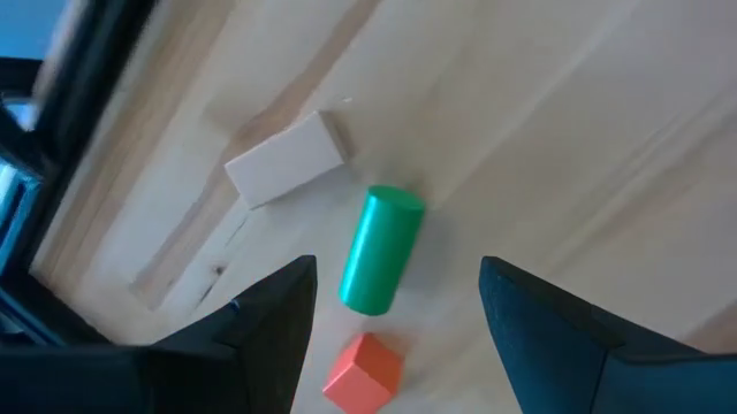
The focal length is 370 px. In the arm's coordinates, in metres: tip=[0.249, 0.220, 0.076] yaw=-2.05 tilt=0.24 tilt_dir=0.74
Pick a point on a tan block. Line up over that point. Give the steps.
Tan block: pixel (289, 162)
Where the gripper would land: (431, 201)
Gap right in the image ~ -0.071 m
Gap up in the image ~ 0.020 m
Image right, in the arm's axes = (cos(yaw), sin(yaw)) = (cos(-2.05), sin(-2.05)) = (-0.461, -0.887)
Image up, in the arm's axes = (-sin(yaw), cos(yaw)) = (0.887, -0.461)
Move = gap right * image right + gap up * image up = -0.071 * (-0.461, -0.887) + 0.020 * (0.887, -0.461) = (0.050, 0.054) m
Target = tip + move = (0.249, 0.220) + (0.050, 0.054) = (0.299, 0.274) m
Distance to move = sqrt(0.050**2 + 0.054**2) = 0.074 m
Lined up before moving (within 0.02 m)? 0.074 >= 0.02, so no
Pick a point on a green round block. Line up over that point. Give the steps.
Green round block: pixel (382, 252)
Where the gripper would land: (431, 201)
Gap right in the image ~ -0.021 m
Gap up in the image ~ -0.021 m
Image right, in the arm's axes = (cos(yaw), sin(yaw)) = (cos(-2.05), sin(-2.05)) = (-0.461, -0.887)
Image up, in the arm's axes = (-sin(yaw), cos(yaw)) = (0.887, -0.461)
Move = gap right * image right + gap up * image up = -0.021 * (-0.461, -0.887) + (-0.021) * (0.887, -0.461) = (-0.009, 0.028) m
Target = tip + move = (0.249, 0.220) + (-0.009, 0.028) = (0.240, 0.248) m
Distance to move = sqrt((-0.009)**2 + 0.028**2) = 0.029 m
Lined up before moving (within 0.02 m)? 0.029 >= 0.02, so no
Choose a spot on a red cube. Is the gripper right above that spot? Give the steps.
Red cube: pixel (363, 374)
Where the gripper would land: (431, 201)
Gap right in the image ~ -0.033 m
Gap up in the image ~ -0.098 m
Image right, in the arm's axes = (cos(yaw), sin(yaw)) = (cos(-2.05), sin(-2.05)) = (-0.461, -0.887)
Image up, in the arm's axes = (-sin(yaw), cos(yaw)) = (0.887, -0.461)
Move = gap right * image right + gap up * image up = -0.033 * (-0.461, -0.887) + (-0.098) * (0.887, -0.461) = (-0.072, 0.074) m
Target = tip + move = (0.249, 0.220) + (-0.072, 0.074) = (0.177, 0.294) m
Distance to move = sqrt((-0.072)**2 + 0.074**2) = 0.103 m
Lined up (within 0.02 m)? 0.103 >= 0.02, so no
